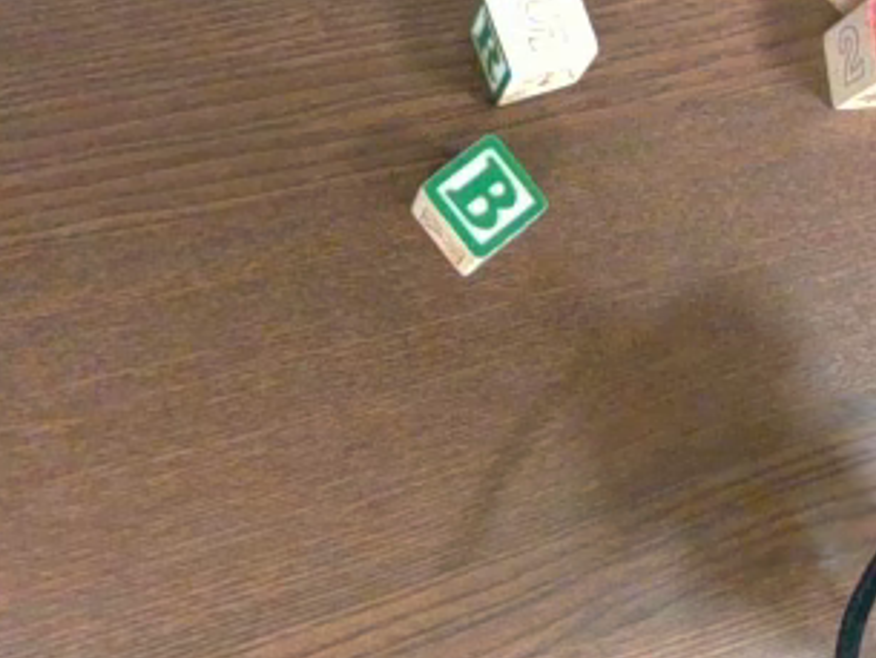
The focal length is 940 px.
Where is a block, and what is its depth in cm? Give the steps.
Location: (535, 33)
Edges: (479, 53), (588, 17)
Span in the image = sqrt((588 - 479)^2 + (53 - 17)^2) = 115 px
True span: about 3.7 cm
Depth = focal length * true span / span in the image = 940 * 3.7 / 115 = 30.2 cm
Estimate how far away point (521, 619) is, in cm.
31.3
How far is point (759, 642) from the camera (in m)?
0.324
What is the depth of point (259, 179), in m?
0.311
